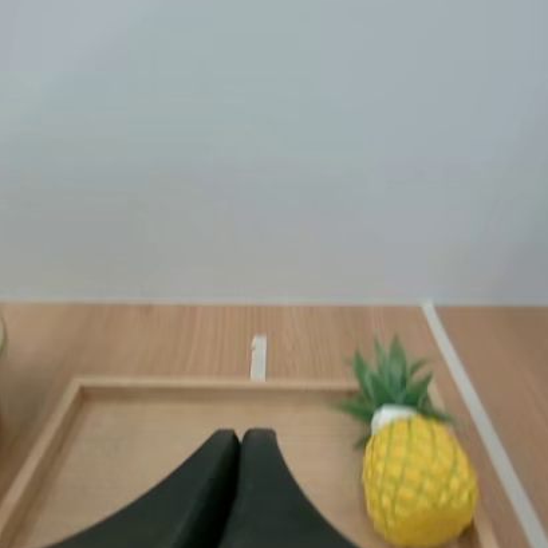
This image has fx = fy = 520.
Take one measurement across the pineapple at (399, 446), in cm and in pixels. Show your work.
Real span ≈ 4.9 cm
Edge pixels: (363, 463), (446, 426)
Span in pixels = √((446 − 363)² + (463 − 426)²) = 91 px
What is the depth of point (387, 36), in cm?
39.5
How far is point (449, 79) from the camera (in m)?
0.413
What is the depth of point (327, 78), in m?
0.409
